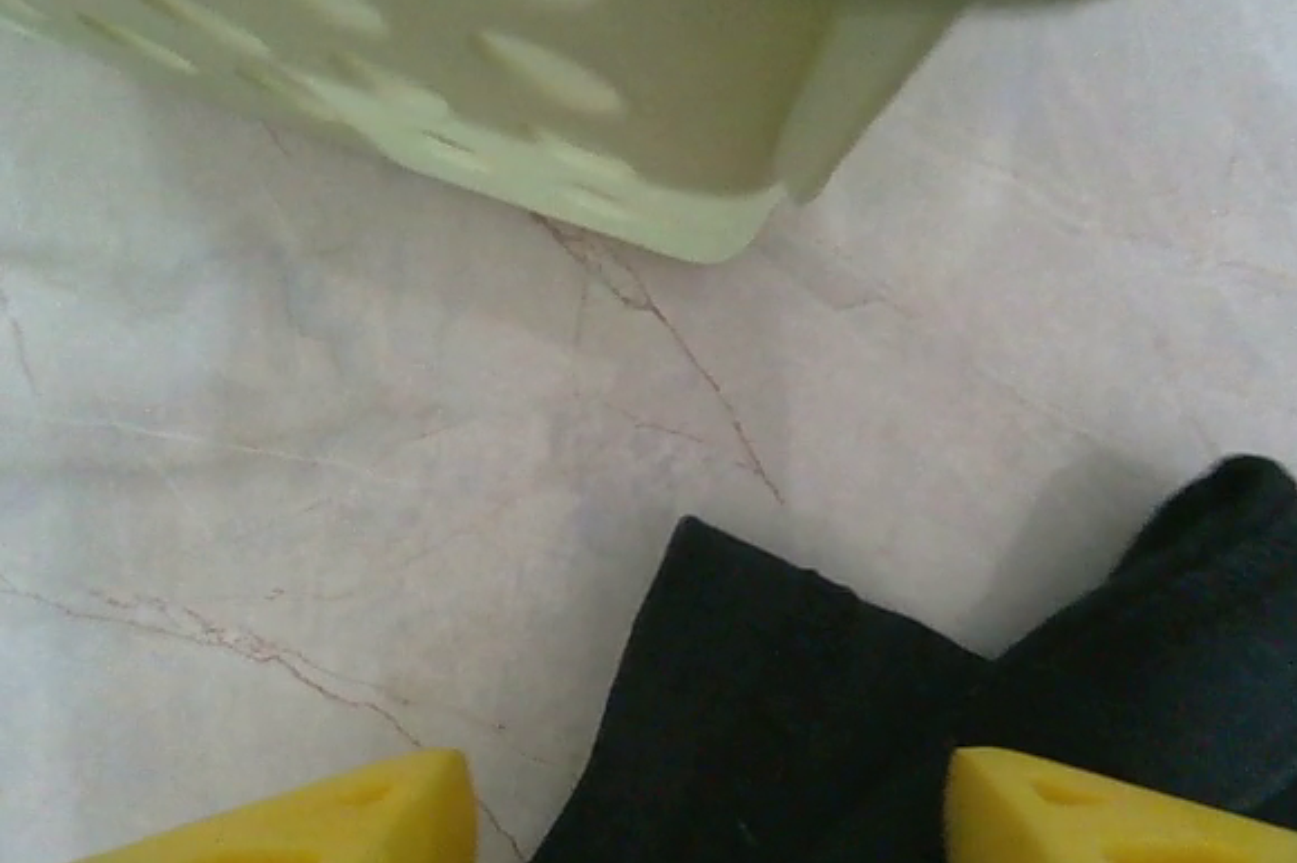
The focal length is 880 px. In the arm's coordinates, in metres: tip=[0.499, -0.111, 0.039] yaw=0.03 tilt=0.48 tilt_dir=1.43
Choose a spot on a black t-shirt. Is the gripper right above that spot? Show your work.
Black t-shirt: pixel (772, 705)
Where the gripper would land: (702, 766)
Error right in the picture ≈ 0.009 m
Error up in the picture ≈ 0.007 m
Picture right, in the arm's axes = (cos(yaw), sin(yaw)) = (cos(0.03), sin(0.03)) = (1.000, 0.030)
Picture up, in the arm's axes = (-sin(yaw), cos(yaw)) = (-0.030, 1.000)
Move = error right × picture right + error up × picture up = 0.009 × (1.000, 0.030) + 0.007 × (-0.030, 1.000) = (0.009, 0.007) m
Goal = tip + move = (0.499, -0.111) + (0.009, 0.007) = (0.508, -0.104) m
Distance to move = √(0.009² + 0.007²) = 0.011 m
Lined up (within 0.02 m)? 0.011 < 0.02, so yes
